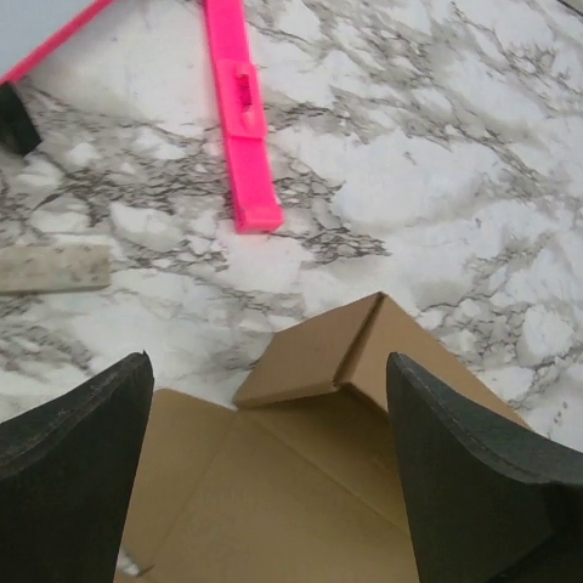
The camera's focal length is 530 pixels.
Compared with the jaws, the small beige speckled bar is further to the left in the image.
To place the small beige speckled bar at the box near (267, 504), the robot would have to move it horizontally to the right in the image.
